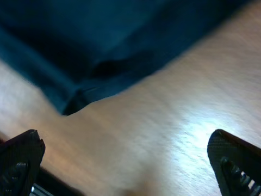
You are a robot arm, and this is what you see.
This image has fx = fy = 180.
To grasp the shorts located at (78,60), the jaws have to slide left.
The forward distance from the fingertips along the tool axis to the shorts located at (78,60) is 8.5cm.
